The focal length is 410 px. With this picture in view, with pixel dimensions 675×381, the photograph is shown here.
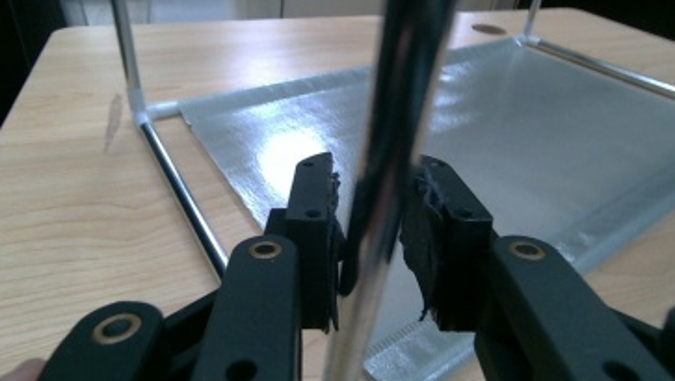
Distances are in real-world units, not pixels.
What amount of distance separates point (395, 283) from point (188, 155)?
0.539 ft

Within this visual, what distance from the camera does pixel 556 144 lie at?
0.32m

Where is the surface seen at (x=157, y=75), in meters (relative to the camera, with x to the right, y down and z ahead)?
(-0.169, -0.108, 0.371)

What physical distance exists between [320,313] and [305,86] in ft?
1.03

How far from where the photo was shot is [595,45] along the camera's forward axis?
0.54 m

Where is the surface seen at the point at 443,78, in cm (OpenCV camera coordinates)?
(10.8, -11.4, 41.1)

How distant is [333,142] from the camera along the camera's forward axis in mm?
300

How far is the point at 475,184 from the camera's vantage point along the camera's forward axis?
0.27 m

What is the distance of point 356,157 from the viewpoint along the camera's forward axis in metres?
0.29

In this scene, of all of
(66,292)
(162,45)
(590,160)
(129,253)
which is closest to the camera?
(66,292)

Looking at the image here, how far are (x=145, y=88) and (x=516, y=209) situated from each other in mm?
311

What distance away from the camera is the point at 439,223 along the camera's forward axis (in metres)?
0.08

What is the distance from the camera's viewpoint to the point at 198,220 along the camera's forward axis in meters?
0.22

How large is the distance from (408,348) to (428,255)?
105 millimetres

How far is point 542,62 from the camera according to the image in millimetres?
473

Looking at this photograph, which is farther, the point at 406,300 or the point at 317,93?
the point at 317,93

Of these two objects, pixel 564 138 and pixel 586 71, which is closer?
pixel 564 138

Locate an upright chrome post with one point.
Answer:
(410, 71)
